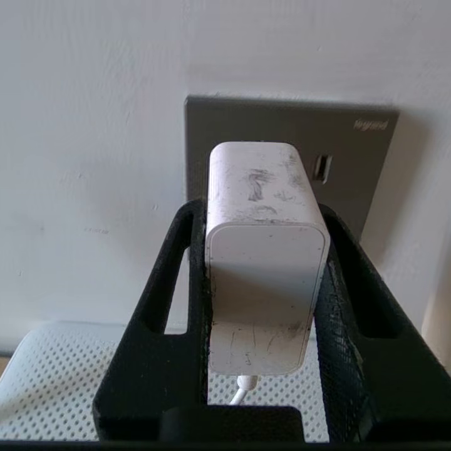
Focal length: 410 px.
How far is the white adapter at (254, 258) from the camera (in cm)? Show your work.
Actual size ~ 2.9 cm
Edge pixels: (205, 257), (326, 260)
Apparent size = sqrt((326 - 205)**2 + (260 - 257)**2) = 121 px
Distance = focal length * actual size / apparent size = 410 * 2.9 / 121 = 9.8 cm
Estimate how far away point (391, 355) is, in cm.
7.4
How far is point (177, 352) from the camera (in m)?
0.076
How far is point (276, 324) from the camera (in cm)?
11.1
